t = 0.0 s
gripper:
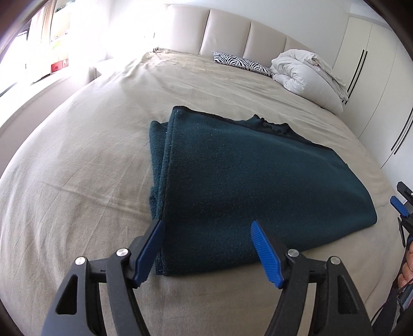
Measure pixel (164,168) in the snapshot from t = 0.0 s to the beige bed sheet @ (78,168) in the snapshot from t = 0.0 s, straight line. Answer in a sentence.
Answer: Measured in 3D, the distance from pixel (164,168) in the snapshot from t = 0.0 s to the beige bed sheet @ (78,168) in the snapshot from t = 0.0 s is 4.3 in.
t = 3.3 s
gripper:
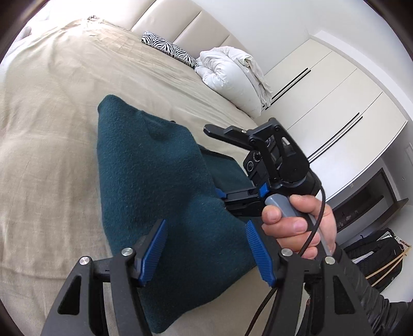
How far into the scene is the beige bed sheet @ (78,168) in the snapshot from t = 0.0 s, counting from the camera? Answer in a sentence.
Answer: The distance from the camera to the beige bed sheet @ (78,168) in the snapshot from t = 0.0 s is 5.5 in.
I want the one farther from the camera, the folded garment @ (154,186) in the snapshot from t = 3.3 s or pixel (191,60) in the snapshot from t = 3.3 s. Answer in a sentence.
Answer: Of the folded garment @ (154,186) in the snapshot from t = 3.3 s and pixel (191,60) in the snapshot from t = 3.3 s, the more distant from the viewpoint is pixel (191,60) in the snapshot from t = 3.3 s.
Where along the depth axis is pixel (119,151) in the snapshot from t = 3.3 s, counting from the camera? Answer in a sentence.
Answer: The camera depth at pixel (119,151) in the snapshot from t = 3.3 s is 5.0 in.
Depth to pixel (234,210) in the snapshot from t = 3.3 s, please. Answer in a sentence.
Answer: Pixel (234,210) in the snapshot from t = 3.3 s appears at a camera distance of 8.0 in.
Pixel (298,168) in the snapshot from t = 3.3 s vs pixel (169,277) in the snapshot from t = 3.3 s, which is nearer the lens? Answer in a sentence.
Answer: Weighing pixel (298,168) in the snapshot from t = 3.3 s against pixel (169,277) in the snapshot from t = 3.3 s for camera distance, the nearer is pixel (169,277) in the snapshot from t = 3.3 s.
